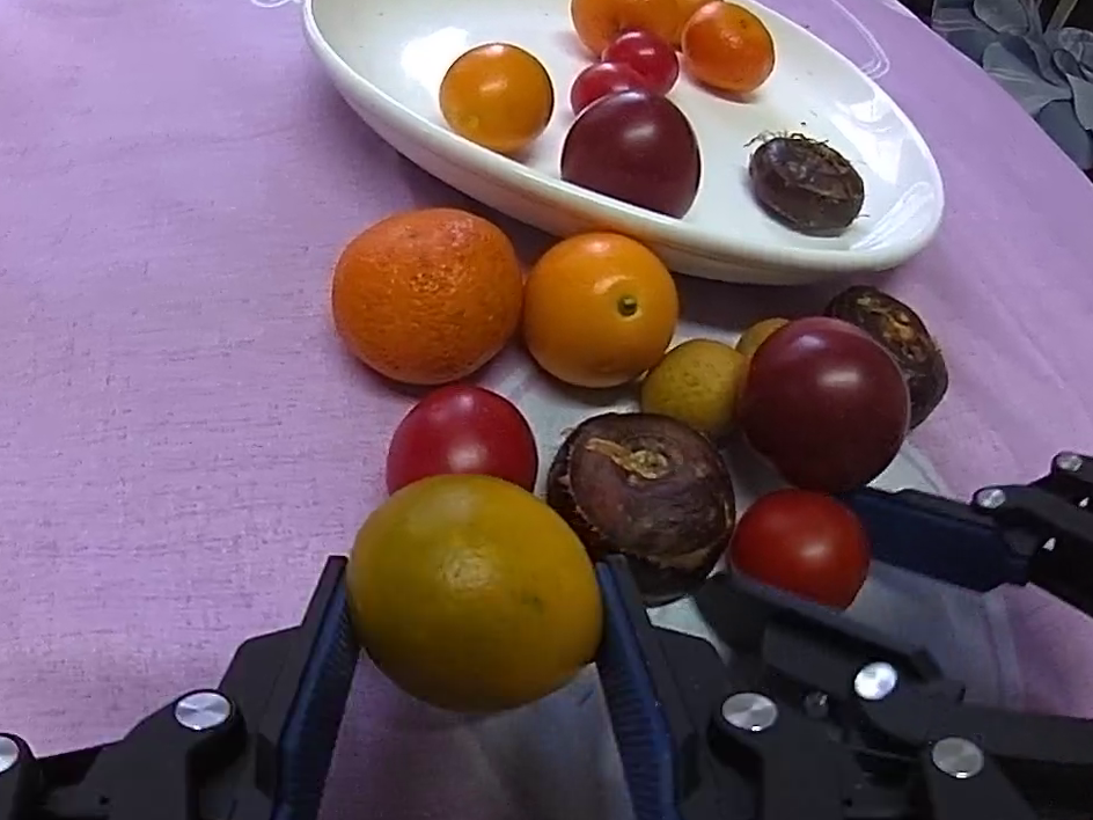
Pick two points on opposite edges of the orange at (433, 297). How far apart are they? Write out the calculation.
Physical span ~ 4.2 cm
Opposite edges: (331, 297), (521, 297)
Apparent span = 521 - 331 = 190 px
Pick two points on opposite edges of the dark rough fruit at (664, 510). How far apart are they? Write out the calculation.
Physical span ~ 4.0 cm
Opposite edges: (571, 431), (719, 557)
Apparent span = sqrt((719 - 571)**2 + (557 - 431)**2) = 194 px
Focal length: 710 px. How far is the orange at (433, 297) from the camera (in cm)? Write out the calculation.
Depth = focal length * physical span / apparent span = 710 * 4.2 / 190 = 15.7 cm
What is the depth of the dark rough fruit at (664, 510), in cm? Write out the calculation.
Depth = focal length * physical span / apparent span = 710 * 4.0 / 194 = 14.6 cm
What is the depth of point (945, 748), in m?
0.063
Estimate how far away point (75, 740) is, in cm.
10.8
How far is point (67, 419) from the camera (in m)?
0.148
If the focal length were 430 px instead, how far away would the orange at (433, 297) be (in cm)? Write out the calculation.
Depth = focal length * physical span / apparent span = 430 * 4.2 / 190 = 9.5 cm
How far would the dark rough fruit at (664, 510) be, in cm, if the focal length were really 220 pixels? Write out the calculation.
Depth = focal length * physical span / apparent span = 220 * 4.0 / 194 = 4.5 cm
